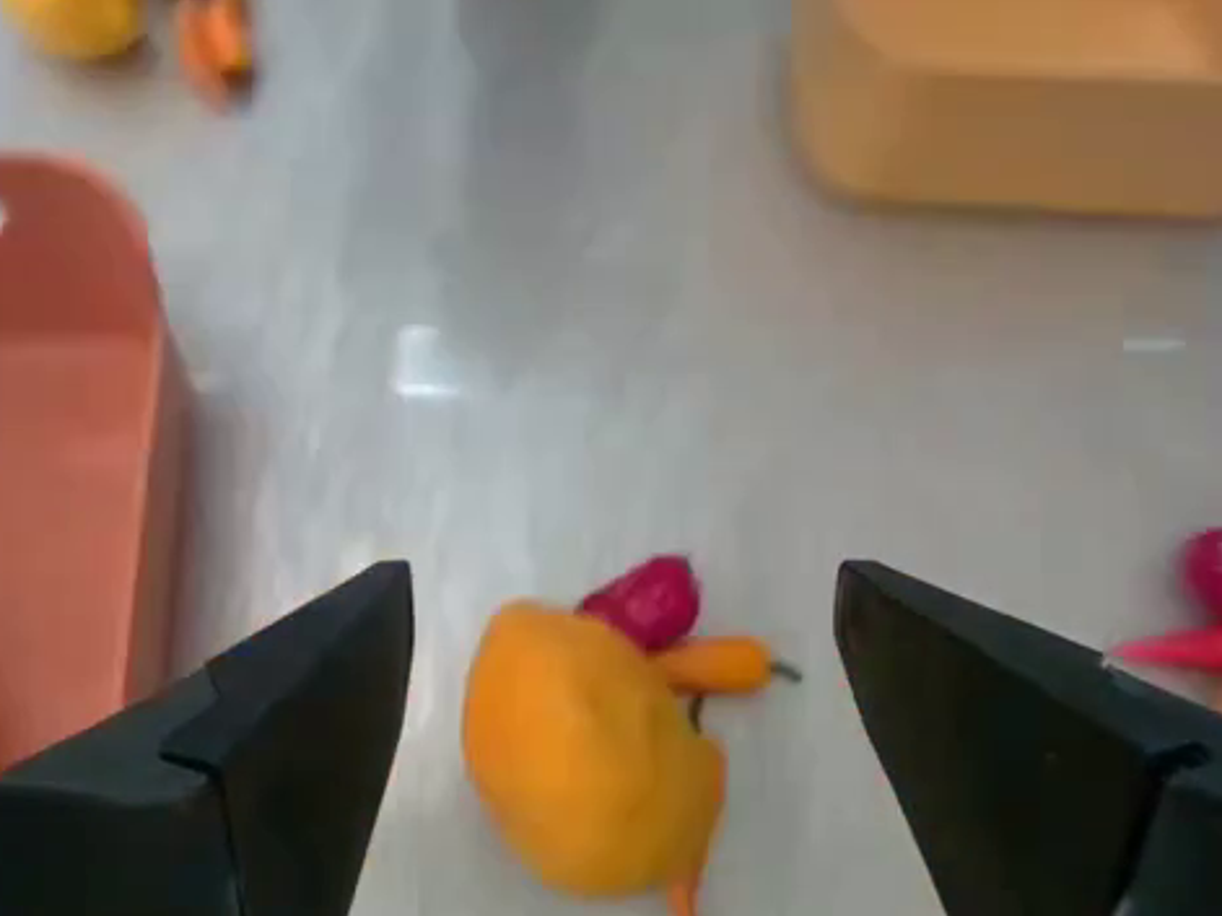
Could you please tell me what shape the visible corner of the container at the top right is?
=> Its visible corner is rounded.
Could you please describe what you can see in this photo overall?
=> Two dark gripper fingers reach in from the bottom corners over a shiny, pale grey surface. Between them is a large orange, fruit-like object with a magenta item and a small orange chili-like item beside it. A reddish container sits at the left edge, a tan container is at the upper right, and more colourful items lie near the edges.
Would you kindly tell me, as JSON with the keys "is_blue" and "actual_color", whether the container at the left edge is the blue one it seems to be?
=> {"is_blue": false, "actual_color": "reddish-orange"}
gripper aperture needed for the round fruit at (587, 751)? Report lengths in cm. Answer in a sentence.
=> Measured across, the round fruit at (587, 751) comes to 5.1 cm.
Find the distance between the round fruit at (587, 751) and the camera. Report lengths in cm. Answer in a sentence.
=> The distance between the lens and the round fruit at (587, 751) is 19.1 cm.
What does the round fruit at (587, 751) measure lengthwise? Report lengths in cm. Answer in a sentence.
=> From one end to the other, the round fruit at (587, 751) is roughly 7.6 cm.
